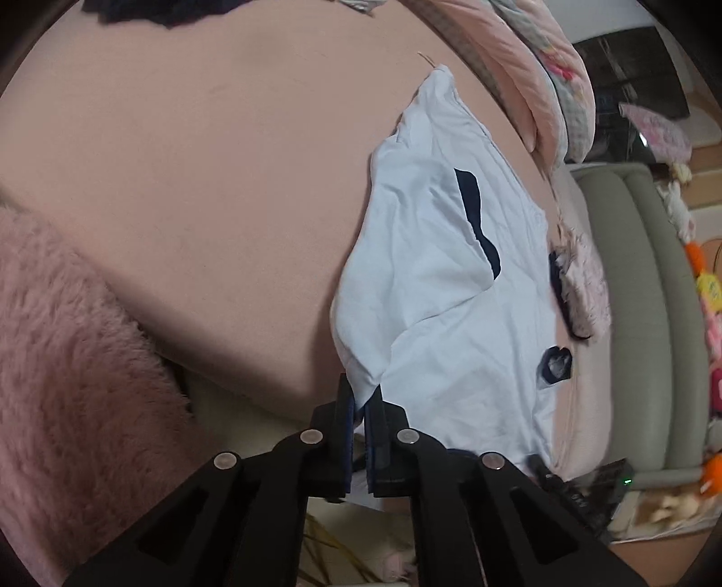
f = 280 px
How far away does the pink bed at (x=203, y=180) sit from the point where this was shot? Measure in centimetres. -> Approx. 11 cm
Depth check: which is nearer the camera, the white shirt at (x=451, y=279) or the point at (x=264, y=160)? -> The point at (x=264, y=160)
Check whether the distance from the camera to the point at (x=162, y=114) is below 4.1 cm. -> Nope
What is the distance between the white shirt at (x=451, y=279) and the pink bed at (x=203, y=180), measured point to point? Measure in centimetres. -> Approx. 17 cm
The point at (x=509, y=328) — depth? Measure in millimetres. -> Approx. 255 mm
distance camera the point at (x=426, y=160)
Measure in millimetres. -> Approx. 200 mm
